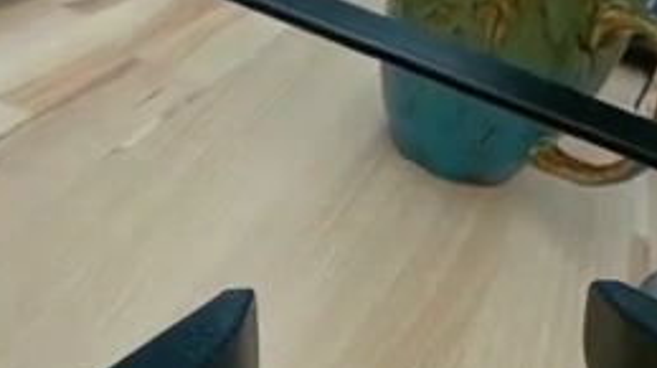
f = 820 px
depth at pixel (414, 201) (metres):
0.414
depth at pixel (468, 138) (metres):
0.428
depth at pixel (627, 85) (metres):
0.644
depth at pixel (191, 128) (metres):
0.418
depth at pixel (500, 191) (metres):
0.445
